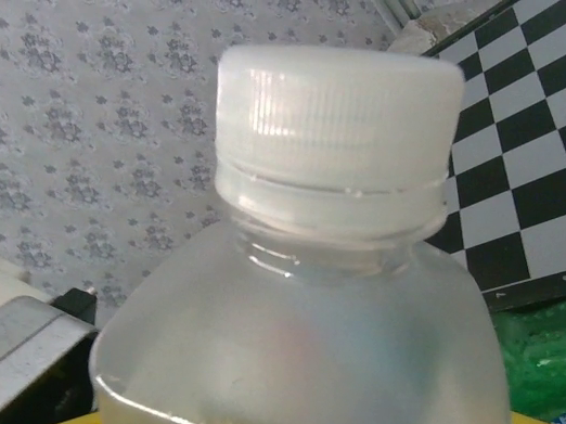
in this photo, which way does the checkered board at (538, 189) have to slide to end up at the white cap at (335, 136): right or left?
left
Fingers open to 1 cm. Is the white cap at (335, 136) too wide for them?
yes
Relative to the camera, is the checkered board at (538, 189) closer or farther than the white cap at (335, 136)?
farther
